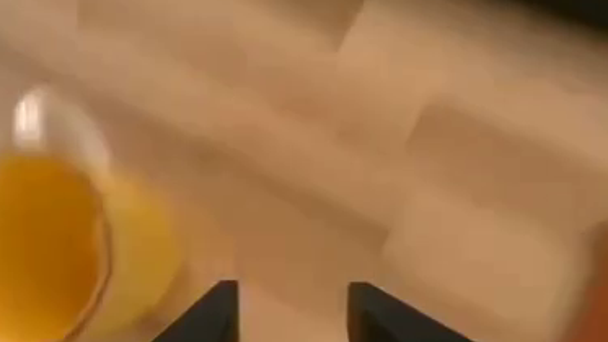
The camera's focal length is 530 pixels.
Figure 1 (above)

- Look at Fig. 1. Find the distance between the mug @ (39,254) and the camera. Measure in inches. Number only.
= 8.5
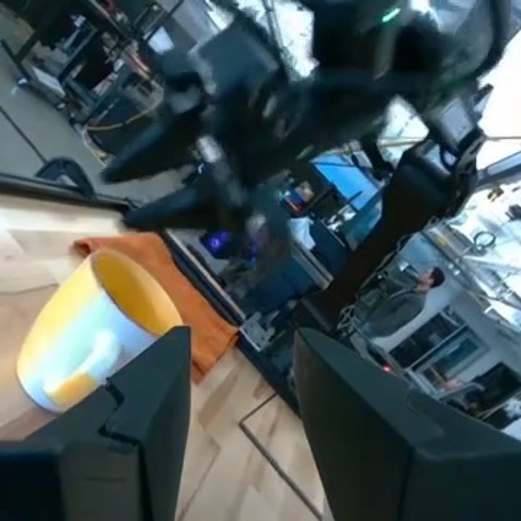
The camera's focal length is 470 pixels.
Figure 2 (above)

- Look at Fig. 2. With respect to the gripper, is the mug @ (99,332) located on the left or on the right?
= left
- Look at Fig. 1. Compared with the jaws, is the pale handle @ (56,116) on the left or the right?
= left
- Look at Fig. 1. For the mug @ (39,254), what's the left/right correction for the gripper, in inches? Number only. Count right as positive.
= -3.9
